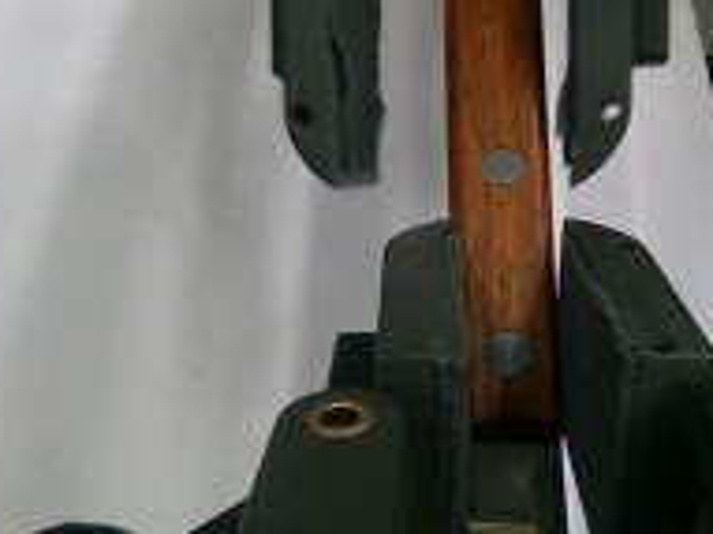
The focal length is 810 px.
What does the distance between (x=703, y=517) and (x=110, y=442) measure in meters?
0.14

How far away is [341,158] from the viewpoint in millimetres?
122

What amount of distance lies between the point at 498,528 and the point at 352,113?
0.229ft

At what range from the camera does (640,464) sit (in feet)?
0.23

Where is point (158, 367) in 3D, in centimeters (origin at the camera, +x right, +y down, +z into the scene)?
(-4.3, 2.2, 18.5)

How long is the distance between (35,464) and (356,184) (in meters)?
0.10

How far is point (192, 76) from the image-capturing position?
22.3 centimetres

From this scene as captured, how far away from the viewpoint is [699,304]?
0.18 metres

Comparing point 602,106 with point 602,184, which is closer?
point 602,106

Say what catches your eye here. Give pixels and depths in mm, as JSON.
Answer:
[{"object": "brown wooden handle", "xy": [494, 31], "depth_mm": 102}]

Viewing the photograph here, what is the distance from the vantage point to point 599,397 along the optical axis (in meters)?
0.07

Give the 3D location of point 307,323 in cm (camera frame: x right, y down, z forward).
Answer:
(-1.1, 1.3, 18.8)

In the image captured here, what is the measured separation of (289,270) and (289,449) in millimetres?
131

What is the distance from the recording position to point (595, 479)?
7.8cm

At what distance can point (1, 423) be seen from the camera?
7.13 inches

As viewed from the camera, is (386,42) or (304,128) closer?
(304,128)

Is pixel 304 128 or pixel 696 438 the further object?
pixel 304 128

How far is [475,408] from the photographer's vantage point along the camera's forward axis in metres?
0.09
